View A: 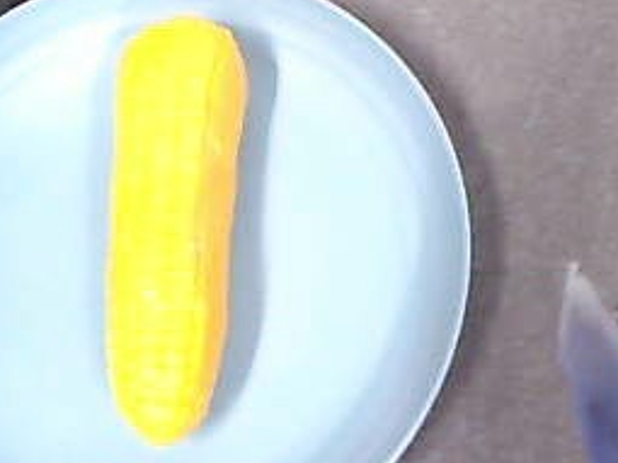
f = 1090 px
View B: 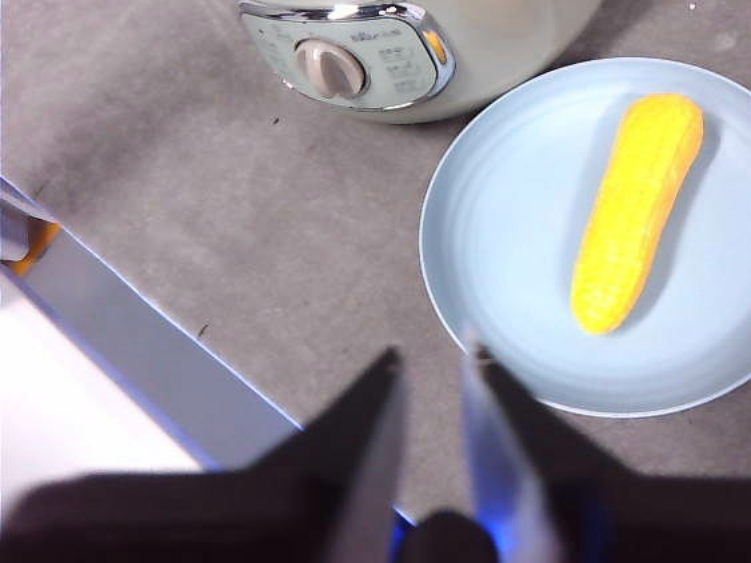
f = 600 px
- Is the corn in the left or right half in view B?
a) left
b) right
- b) right
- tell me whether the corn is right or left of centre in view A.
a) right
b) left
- b) left
